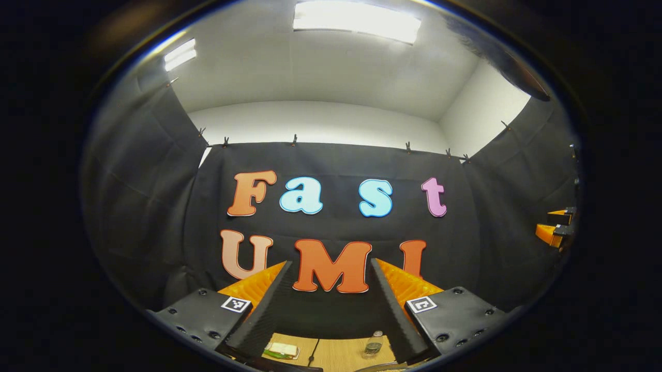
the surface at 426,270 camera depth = 58.3 cm.
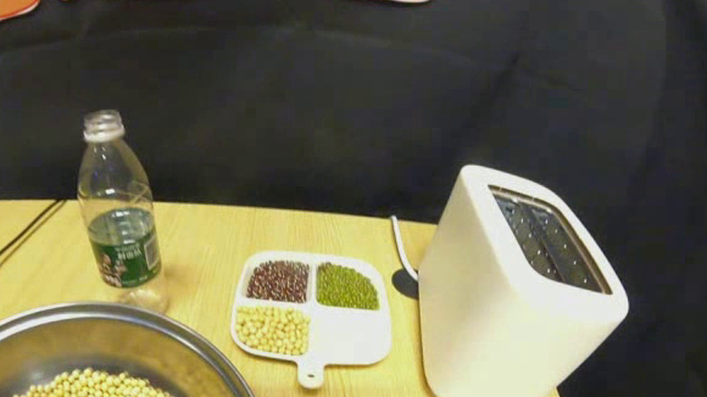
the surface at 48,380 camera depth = 19.3 cm.
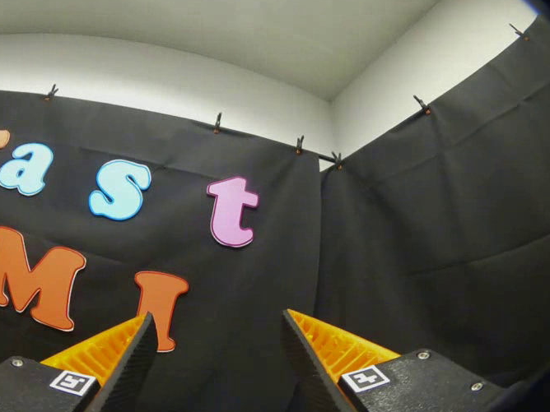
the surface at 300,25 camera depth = 160.3 cm.
